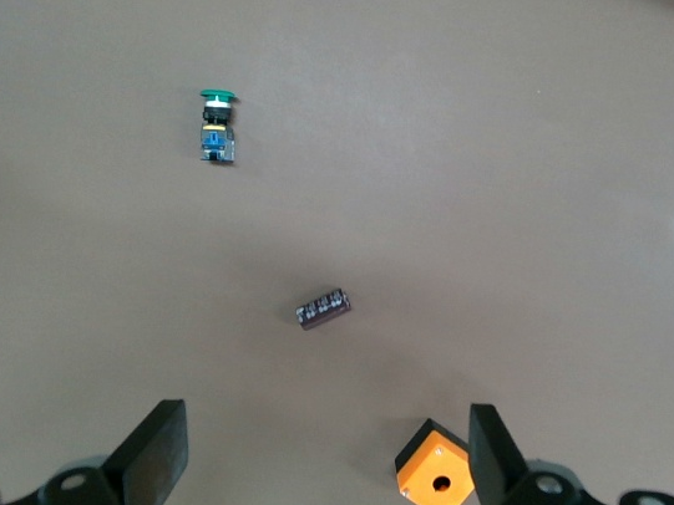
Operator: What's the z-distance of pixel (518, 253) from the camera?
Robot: 58.8 centimetres.
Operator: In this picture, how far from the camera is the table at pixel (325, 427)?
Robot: 63.1 centimetres.
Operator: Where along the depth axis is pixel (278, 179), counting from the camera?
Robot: 57.8 centimetres.
